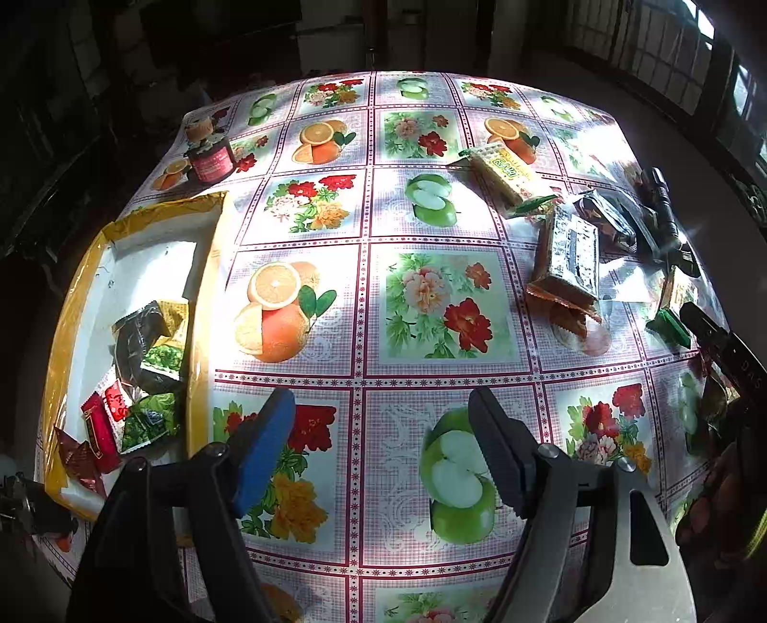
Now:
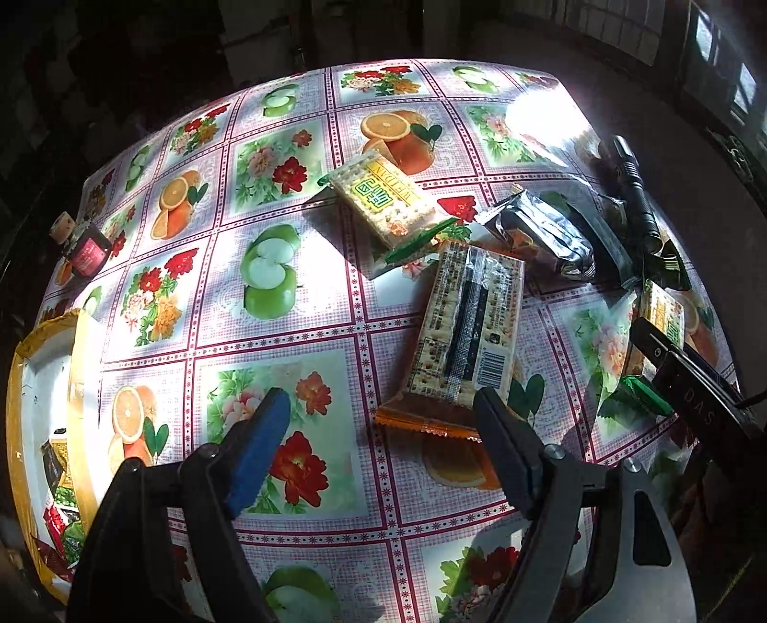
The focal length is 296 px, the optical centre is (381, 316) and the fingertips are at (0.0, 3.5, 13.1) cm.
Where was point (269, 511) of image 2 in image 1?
[445, 356]
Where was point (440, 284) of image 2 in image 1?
[555, 227]
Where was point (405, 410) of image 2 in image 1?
[544, 289]
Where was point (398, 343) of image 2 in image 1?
[529, 257]
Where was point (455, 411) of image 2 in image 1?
[575, 294]
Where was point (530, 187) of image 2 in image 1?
[596, 190]
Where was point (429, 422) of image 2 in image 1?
[558, 298]
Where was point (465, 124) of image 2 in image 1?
[554, 140]
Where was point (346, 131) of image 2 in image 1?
[474, 124]
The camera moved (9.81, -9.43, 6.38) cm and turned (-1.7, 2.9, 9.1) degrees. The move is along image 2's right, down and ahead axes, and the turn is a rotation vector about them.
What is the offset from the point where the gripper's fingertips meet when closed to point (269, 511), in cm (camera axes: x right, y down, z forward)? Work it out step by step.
In image 1: (445, 356)
Lens distortion: too large to triangulate
Estimated depth ≈ 13.0 cm
Right of the camera ≈ -6.2 cm
Down from the camera ≈ 10.9 cm
Offset = (right, down, depth) - fingertips = (-6.2, 10.9, 13.0) - (0.0, 3.5, 13.1) = (-6.2, 7.4, -0.1) cm
Would closing now pinch that exact spot? no
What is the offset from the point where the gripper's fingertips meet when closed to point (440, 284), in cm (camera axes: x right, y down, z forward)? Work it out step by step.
In image 1: (555, 227)
Lens distortion: too large to triangulate
Estimated depth ≈ 16.9 cm
Right of the camera ≈ 3.5 cm
Down from the camera ≈ -1.9 cm
Offset = (right, down, depth) - fingertips = (3.5, -1.9, 16.9) - (0.0, 3.5, 13.1) = (3.5, -5.4, 3.8) cm
Would closing now pinch that exact spot? no
